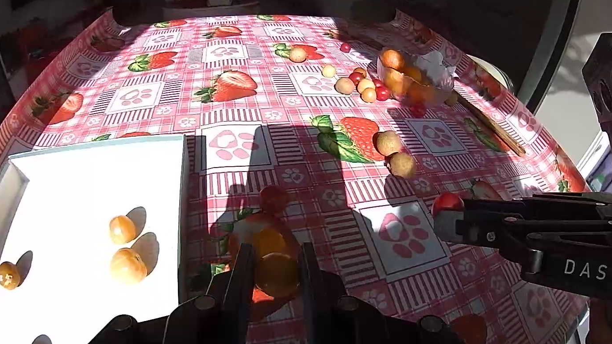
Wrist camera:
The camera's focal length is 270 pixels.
A rope from the camera is just long enough to reach the red cherry tomato near (x=273, y=196). Would it reach the orange fruit near (x=278, y=270) too? Yes
If a portrait-mode effect kept the foreground crisp and blurred the background, which of the orange fruit near (x=278, y=270) or the red cherry tomato near (x=273, y=196) would end up blurrier? The red cherry tomato
